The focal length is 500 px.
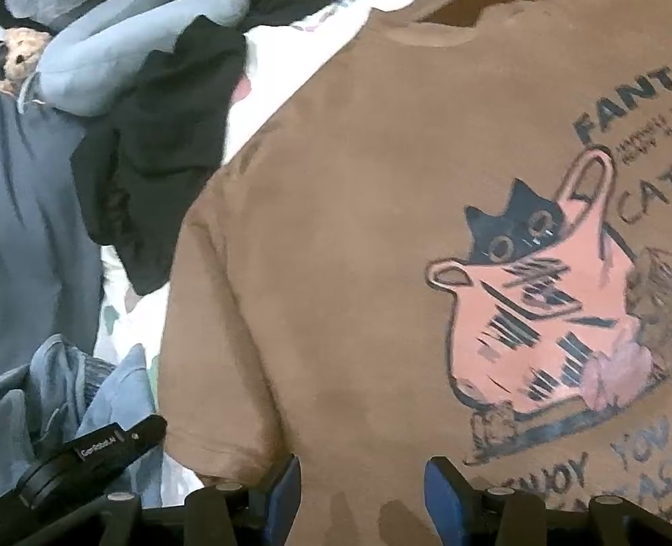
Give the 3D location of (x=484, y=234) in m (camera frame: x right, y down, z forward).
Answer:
(0.064, -0.018, 0.211)

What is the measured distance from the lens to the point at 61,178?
1.697 feet

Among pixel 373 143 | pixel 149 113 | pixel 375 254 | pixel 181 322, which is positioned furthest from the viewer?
pixel 149 113

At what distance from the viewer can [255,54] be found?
428 millimetres

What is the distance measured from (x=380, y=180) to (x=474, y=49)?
99 millimetres

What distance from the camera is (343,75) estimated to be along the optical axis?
343mm

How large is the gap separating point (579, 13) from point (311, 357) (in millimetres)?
232

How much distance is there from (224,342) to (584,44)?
26.4 centimetres

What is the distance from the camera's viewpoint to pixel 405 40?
31.5 centimetres

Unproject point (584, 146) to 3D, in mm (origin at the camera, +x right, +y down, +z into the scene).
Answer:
(103, -57, 190)

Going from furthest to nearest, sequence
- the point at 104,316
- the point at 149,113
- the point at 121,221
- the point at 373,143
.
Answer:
the point at 104,316
the point at 121,221
the point at 149,113
the point at 373,143

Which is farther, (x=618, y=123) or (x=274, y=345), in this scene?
(x=274, y=345)

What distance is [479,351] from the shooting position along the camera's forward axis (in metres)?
0.189

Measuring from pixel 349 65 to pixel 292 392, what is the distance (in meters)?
0.234

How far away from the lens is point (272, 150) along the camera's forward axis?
0.363 meters

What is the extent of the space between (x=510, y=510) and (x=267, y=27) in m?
0.477

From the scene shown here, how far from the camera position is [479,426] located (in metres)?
0.174

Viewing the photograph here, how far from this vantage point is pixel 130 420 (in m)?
0.368

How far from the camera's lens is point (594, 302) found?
16.3cm

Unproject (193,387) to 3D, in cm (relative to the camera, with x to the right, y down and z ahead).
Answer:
(-9.3, 7.2, 31.0)

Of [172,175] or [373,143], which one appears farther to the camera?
[172,175]

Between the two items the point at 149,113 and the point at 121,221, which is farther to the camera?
the point at 121,221

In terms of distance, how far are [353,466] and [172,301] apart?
22.4 cm
